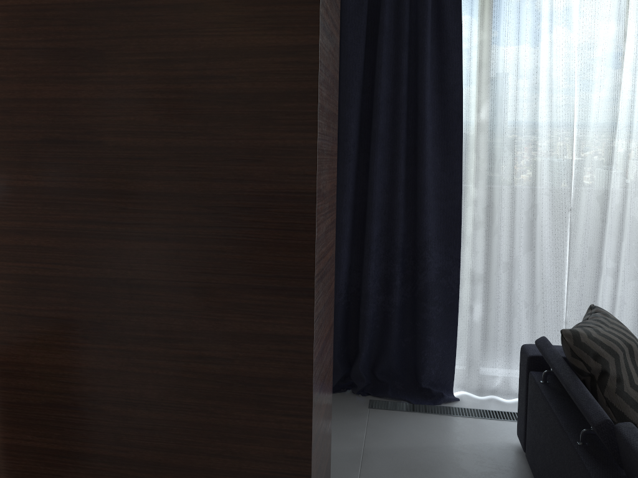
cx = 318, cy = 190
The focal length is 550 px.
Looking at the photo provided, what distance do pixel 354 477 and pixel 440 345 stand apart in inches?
40.3

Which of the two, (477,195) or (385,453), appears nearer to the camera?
(385,453)

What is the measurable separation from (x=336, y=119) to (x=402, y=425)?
1773 millimetres

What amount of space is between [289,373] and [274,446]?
231 mm

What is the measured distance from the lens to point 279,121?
158 cm

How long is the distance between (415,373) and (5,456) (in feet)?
7.09

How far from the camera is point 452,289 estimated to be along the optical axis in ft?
10.4

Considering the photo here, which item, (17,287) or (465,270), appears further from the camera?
(465,270)

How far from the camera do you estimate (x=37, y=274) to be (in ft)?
5.67

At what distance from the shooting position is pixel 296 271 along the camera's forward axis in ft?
5.24

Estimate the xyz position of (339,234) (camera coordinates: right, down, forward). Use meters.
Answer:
(0.12, 0.26, 3.17)

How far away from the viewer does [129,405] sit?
1.70 meters

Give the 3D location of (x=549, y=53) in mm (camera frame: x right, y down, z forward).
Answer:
(1270, -753, 3028)

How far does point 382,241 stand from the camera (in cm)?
320

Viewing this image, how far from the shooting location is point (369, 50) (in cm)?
320

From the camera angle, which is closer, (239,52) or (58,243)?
(239,52)

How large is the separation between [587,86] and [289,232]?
223 centimetres

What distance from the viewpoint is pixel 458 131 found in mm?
3093

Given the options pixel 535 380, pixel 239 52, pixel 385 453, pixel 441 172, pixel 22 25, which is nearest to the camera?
pixel 239 52

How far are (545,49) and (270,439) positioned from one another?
252 cm

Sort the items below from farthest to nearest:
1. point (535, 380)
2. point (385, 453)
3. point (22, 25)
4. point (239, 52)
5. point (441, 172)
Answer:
point (441, 172), point (385, 453), point (535, 380), point (22, 25), point (239, 52)

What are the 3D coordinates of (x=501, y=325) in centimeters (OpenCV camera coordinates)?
(106, 79, 319)

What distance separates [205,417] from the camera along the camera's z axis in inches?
65.6
